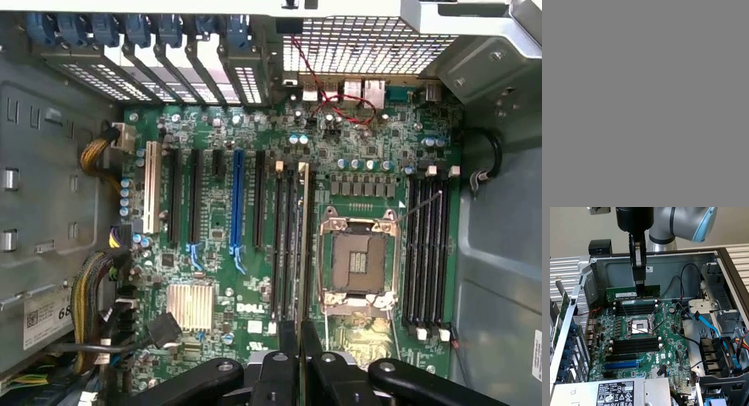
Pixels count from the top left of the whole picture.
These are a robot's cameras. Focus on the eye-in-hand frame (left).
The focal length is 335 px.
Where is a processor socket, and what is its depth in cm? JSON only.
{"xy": [356, 258], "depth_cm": 31.5}
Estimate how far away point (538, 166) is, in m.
0.22
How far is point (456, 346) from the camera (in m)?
0.30
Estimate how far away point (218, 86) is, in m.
0.27
